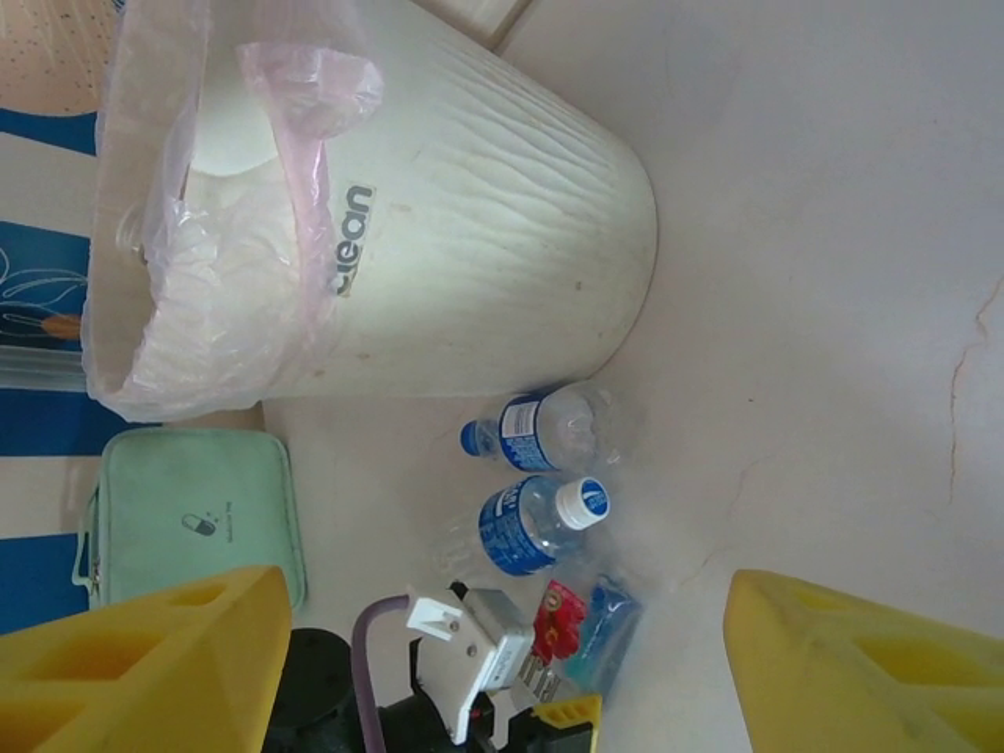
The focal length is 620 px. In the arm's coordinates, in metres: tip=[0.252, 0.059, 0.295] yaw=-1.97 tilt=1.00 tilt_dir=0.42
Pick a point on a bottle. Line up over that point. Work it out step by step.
Bottle: at (559, 430)
Spot straight below the gripper: (975, 512)
Offset right in the image ≈ -0.206 m
Offset up in the image ≈ 0.042 m
Image right, in the arm's axes = (cos(yaw), sin(yaw)) = (cos(-1.97), sin(-1.97)) = (-0.389, -0.921)
Image up, in the arm's axes = (-sin(yaw), cos(yaw)) = (0.921, -0.389)
Move = offset right × image right + offset up × image up = -0.206 × (-0.389, -0.921) + 0.042 × (0.921, -0.389) = (0.119, 0.173) m
New position = tip + move = (0.252, 0.059) + (0.119, 0.173) = (0.371, 0.232) m
Length of the move = √(0.119² + 0.173²) = 0.210 m
Already lined up (within 0.02 m)? 0.210 ≥ 0.02, so no
